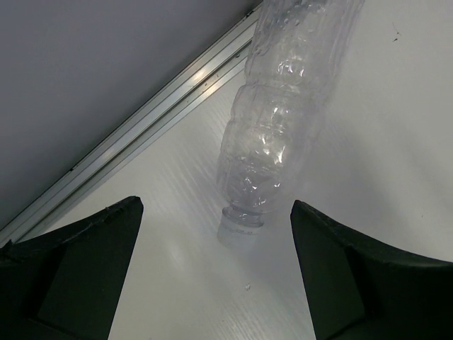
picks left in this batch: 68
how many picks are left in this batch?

68 picks left

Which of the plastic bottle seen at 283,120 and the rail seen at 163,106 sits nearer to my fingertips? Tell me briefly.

The plastic bottle is closer.

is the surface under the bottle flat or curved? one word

Flat

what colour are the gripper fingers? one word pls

Black

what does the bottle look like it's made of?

It looks like it's made of thin, clear plastic.

